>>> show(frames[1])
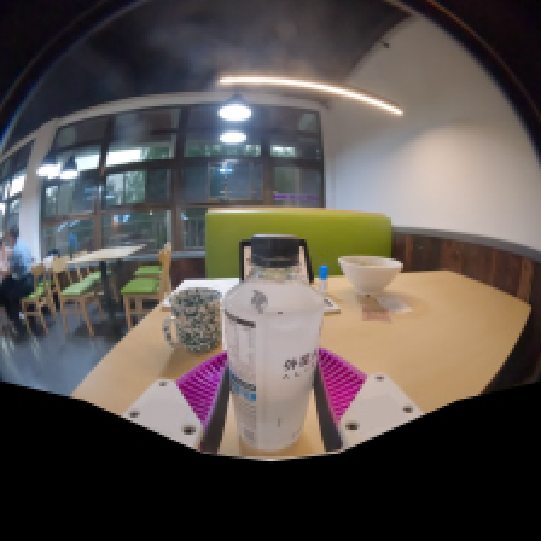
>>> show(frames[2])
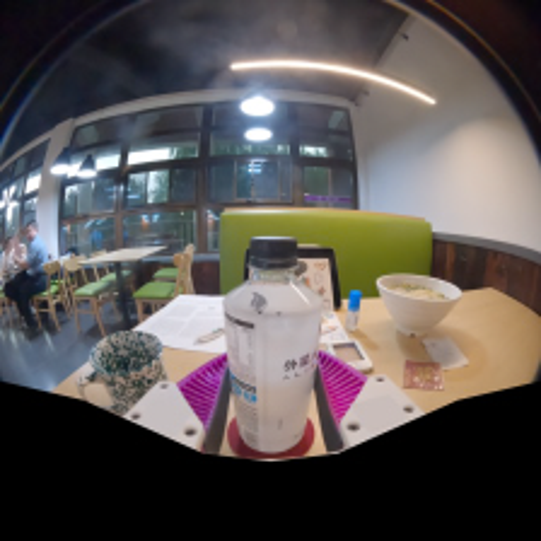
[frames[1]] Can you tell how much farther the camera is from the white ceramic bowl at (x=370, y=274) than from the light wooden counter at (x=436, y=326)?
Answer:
17.2 cm.
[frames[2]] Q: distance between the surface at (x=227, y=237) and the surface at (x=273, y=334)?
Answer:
Just about 117.9 cm.
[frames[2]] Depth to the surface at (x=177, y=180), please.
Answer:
The camera is 262.0 cm from the surface at (x=177, y=180).
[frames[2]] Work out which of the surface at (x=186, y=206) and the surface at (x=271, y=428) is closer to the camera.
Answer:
Should be the surface at (x=271, y=428).
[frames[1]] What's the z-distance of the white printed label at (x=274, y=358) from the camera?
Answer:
About 9.9 cm.
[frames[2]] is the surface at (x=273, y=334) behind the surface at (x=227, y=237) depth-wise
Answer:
nope
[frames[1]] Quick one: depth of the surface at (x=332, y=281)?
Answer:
Roughly 73.4 cm from the viewpoint.
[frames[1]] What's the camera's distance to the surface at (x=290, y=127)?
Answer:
The camera is 267.7 cm from the surface at (x=290, y=127).
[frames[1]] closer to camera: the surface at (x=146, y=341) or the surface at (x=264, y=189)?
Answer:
the surface at (x=146, y=341)
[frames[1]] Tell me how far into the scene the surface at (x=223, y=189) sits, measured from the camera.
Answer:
Its depth is about 271.4 cm.
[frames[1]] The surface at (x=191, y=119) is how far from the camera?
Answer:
Looks like 235.2 cm.
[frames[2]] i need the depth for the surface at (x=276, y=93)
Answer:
Close to 213.5 cm.
